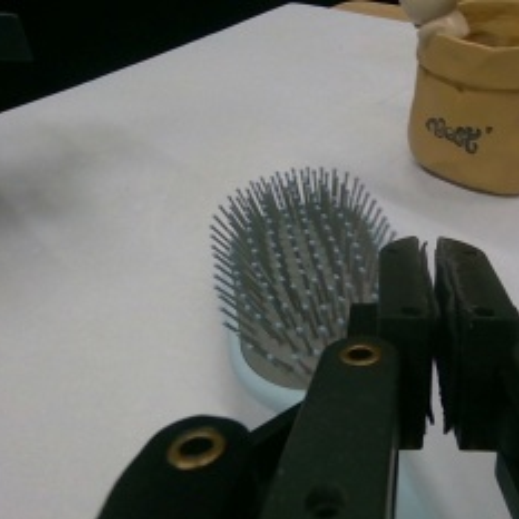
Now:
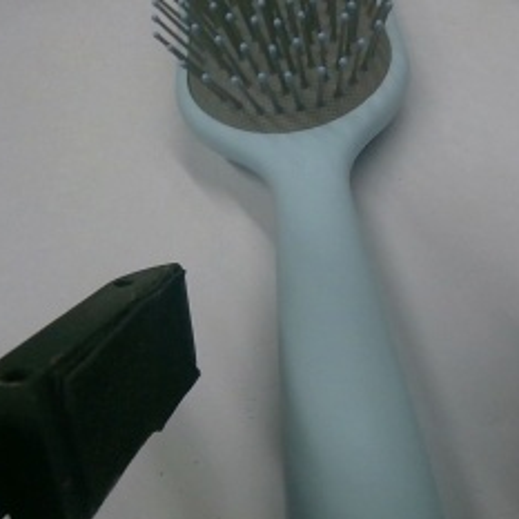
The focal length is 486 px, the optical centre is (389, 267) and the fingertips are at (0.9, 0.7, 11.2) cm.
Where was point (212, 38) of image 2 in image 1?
[273, 325]
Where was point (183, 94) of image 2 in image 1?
[236, 357]
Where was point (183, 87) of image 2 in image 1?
[237, 353]
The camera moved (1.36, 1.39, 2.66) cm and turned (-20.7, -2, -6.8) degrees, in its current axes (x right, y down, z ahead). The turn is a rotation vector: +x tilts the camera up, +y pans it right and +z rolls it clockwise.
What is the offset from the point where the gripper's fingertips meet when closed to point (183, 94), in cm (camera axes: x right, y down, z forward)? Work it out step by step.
Match in image 1: (236, 357)
Lens distortion: small
Corrected for the turn = (236, 357) rotated by (20.7, 2, 6.8) degrees = (255, 162)
Parallax in x = 255 - 183 = 72 px
Pixels from centre = 255 - 389 = -134 px
Depth = (focal length · move right - pixels from centre · move ahead) / parallax = (486 · 1.36 - (-134) · 2.66) / 72 = (660.96 - (-356.44)) / 72 = 1017.4 / 72 = 14.1 cm
Right of the camera = (x - centre x) · depth / focal length = (183 - 389) · 14.1 / 486 = -6.0 cm
Down from the camera = (y - centre y) · depth / focal length = (94 - 267) · 14.1 / 486 = -5.0 cm
From the fingertips = (right, down, depth) - fingertips = (-6.0, -5.0, 14.1) - (0.9, 0.7, 11.2) = (-6.9, -5.7, 2.9) cm
Would closing now pinch that exact spot? no
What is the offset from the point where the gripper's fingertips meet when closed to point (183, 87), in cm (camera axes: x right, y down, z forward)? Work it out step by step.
Match in image 1: (237, 353)
Lens distortion: small
Corrected for the turn = (237, 353) rotated by (20.7, 2, 6.8) degrees = (256, 158)
Parallax in x = 256 - 183 = 73 px
Pixels from centre = 256 - 389 = -133 px
Depth = (focal length · move right - pixels from centre · move ahead) / parallax = (486 · 1.36 - (-133) · 2.66) / 73 = (660.96 - (-353.78)) / 73 = 1014.74 / 73 = 13.9 cm
Right of the camera = (x - centre x) · depth / focal length = (183 - 389) · 13.9 / 486 = -5.9 cm
Down from the camera = (y - centre y) · depth / focal length = (87 - 267) · 13.9 / 486 = -5.1 cm
From the fingertips = (right, down, depth) - fingertips = (-5.9, -5.1, 13.9) - (0.9, 0.7, 11.2) = (-6.8, -5.8, 2.7) cm
Would closing now pinch that exact spot? no
